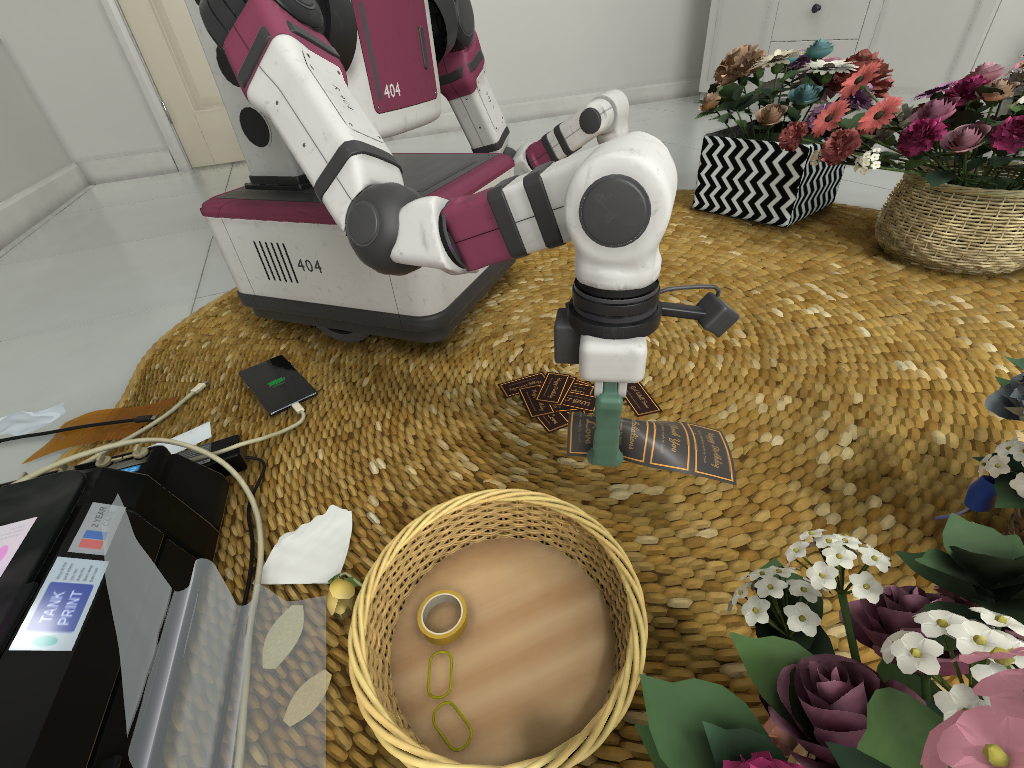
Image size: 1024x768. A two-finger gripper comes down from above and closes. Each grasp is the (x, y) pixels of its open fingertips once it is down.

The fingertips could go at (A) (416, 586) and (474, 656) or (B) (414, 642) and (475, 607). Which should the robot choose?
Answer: B

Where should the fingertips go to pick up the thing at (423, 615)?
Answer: [[427, 672], [457, 574]]

